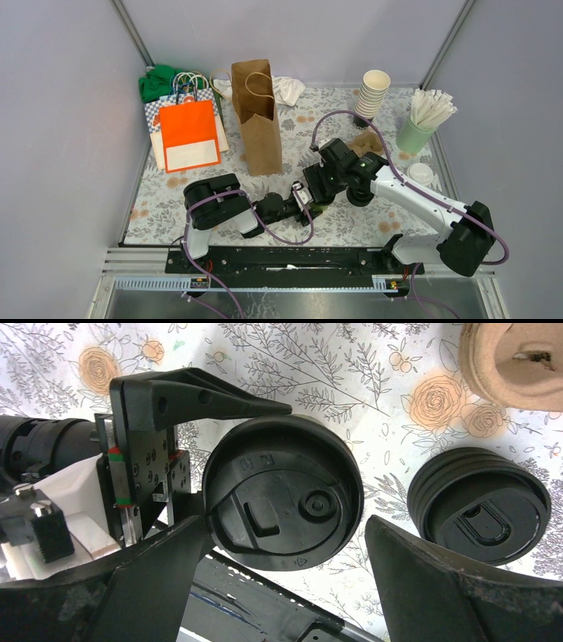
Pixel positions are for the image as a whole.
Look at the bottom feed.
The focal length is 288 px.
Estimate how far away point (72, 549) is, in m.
0.090
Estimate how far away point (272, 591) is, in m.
0.320
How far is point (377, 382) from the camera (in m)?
0.228
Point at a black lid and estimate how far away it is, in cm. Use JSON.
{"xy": [282, 502], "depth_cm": 14.2}
